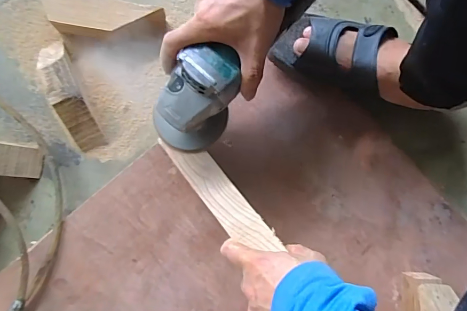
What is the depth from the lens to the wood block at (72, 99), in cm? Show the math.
Edges: (45, 47), (90, 152)
True size parallel to the image plane ≈ 15.4 cm
Size in the image = √((90 - 45)² + (152 - 47)²) = 114 px
Focal length ≈ 370 px
Depth = focal length × true size / size in the image = 370 × 15.4 / 114 = 50.0 cm
